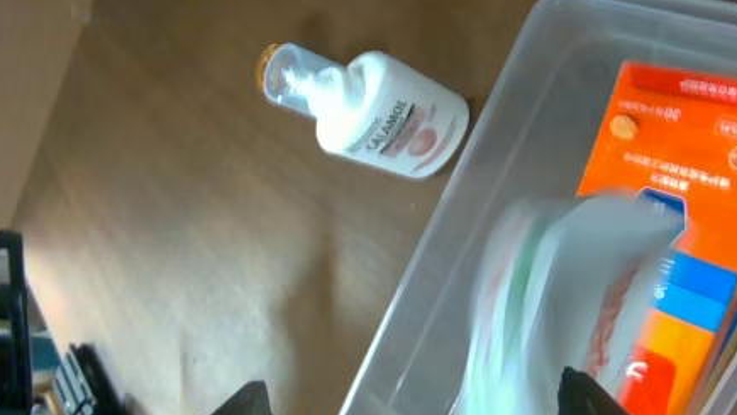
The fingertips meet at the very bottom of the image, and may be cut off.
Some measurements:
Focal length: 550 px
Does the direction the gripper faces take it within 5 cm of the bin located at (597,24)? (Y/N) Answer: N
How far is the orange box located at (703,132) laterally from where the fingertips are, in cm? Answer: 11.5 cm to the right
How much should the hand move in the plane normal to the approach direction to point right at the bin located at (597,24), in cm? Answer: 8.8 cm to the right, then 4.5 cm up
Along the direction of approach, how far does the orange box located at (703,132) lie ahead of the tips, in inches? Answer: About 4.9 in
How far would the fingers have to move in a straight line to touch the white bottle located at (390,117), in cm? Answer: About 23.1 cm
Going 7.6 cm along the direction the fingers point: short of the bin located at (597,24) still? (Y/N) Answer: Y
